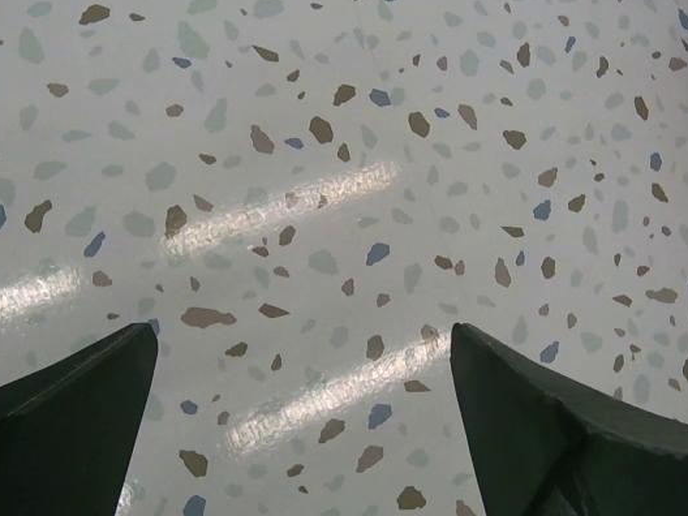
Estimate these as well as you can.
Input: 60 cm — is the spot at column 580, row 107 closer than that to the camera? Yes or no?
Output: yes
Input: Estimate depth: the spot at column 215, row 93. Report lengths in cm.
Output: I'd estimate 31.3 cm.
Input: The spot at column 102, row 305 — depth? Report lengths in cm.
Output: Maybe 28.1 cm.
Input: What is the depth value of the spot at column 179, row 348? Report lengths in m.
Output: 0.291 m from the camera.
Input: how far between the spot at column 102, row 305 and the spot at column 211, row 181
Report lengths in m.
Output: ~0.095 m
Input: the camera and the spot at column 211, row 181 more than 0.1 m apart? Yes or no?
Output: yes
